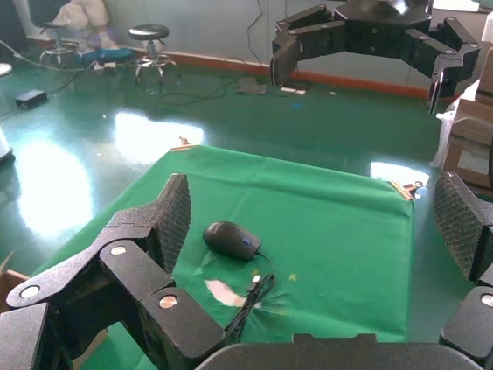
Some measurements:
Question: Camera distance of the mouse at (231,240) (centimetres)? Roughly is fine.
Answer: 67 centimeters

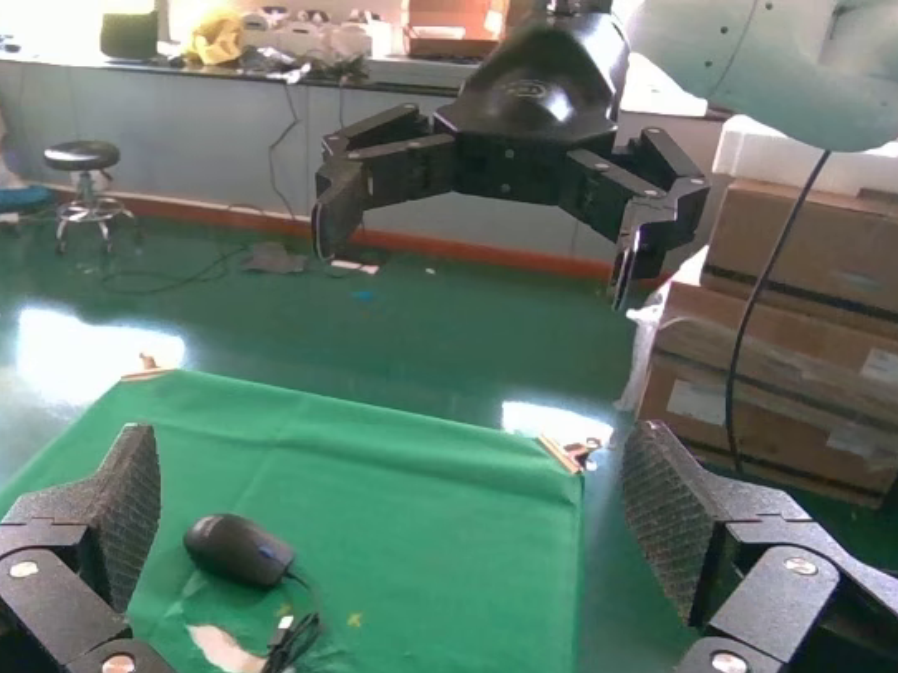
Question: Camera distance of the mouse at (237,549) (centimetres)? Roughly is fine.
Answer: 67 centimeters

